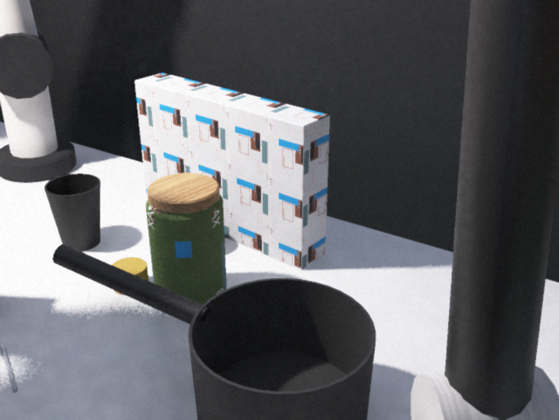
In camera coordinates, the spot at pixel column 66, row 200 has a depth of 86.3 cm.
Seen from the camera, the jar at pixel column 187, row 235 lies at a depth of 73.4 cm.
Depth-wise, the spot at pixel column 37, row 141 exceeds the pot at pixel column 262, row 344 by 41.1 cm.
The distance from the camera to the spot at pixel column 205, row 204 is 73.2 cm.
